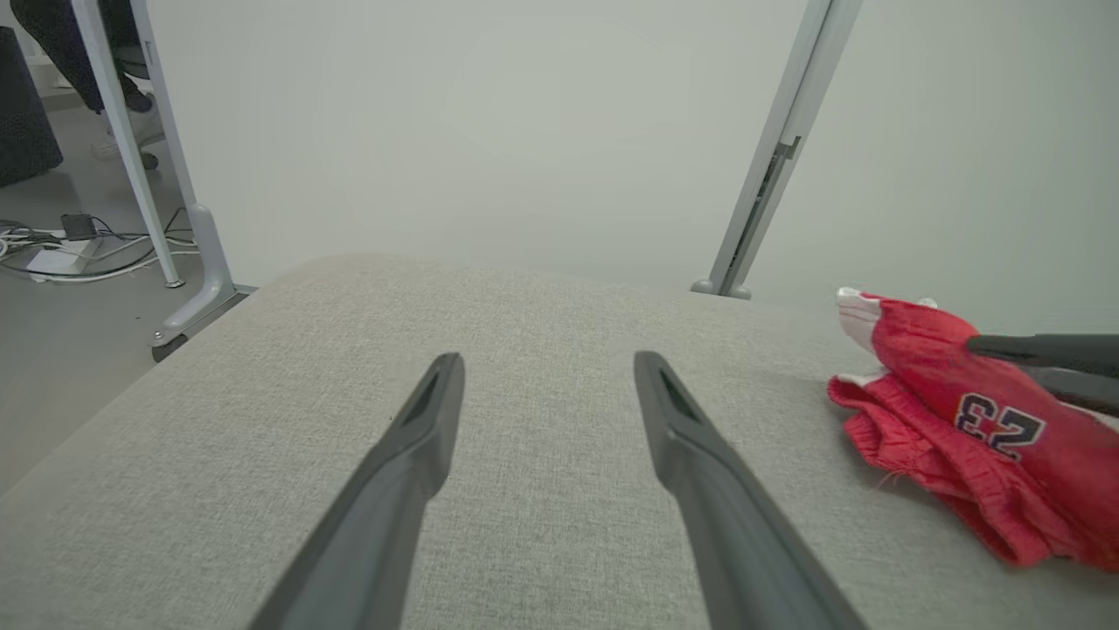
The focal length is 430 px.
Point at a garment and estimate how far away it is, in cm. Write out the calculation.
Position in the image: (961, 437)
Edge pixels: (933, 494), (1021, 369)
Apparent span = √((1021 − 933)² + (494 − 369)²) = 153 px
Physical span ≈ 7.8 cm
Depth = focal length × physical span / apparent span = 430 × 7.8 / 153 = 21.9 cm
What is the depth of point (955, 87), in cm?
61.1
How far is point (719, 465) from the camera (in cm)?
7.1
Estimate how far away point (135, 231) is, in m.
1.21
